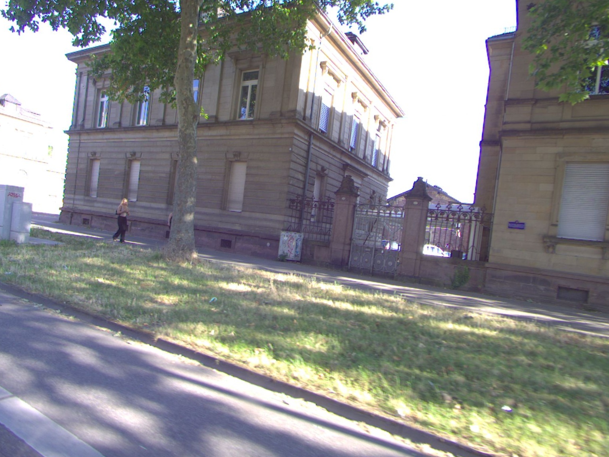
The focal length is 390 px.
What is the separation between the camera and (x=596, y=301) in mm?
10826

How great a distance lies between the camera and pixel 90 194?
73.0ft

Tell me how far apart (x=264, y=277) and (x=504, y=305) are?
610cm

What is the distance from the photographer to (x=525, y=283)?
11.6 metres

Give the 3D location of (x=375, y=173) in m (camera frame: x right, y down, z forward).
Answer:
(4.28, -3.22, 24.11)

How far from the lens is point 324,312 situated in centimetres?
674

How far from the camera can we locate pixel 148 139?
19640mm

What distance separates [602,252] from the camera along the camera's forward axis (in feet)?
35.6

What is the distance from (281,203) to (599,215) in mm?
10052

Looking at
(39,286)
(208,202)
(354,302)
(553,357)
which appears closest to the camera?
(553,357)

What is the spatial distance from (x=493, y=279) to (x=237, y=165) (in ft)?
35.7

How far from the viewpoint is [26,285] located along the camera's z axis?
6.44 meters

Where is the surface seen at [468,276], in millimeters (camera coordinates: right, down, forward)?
(5076, 1452, 12410)

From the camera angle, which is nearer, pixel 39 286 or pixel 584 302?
pixel 39 286

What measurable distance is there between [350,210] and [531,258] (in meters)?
5.77

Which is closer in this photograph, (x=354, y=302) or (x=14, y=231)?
(x=354, y=302)

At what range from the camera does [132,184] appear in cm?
2053

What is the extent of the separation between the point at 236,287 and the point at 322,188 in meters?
11.1

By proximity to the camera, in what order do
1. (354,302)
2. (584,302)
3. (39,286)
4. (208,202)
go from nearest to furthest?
1. (39,286)
2. (354,302)
3. (584,302)
4. (208,202)

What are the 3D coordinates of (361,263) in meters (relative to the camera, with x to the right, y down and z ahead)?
(2.05, 1.21, 14.20)

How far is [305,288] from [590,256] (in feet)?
26.2

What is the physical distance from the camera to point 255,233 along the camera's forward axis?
16.1 m

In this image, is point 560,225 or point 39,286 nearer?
point 39,286
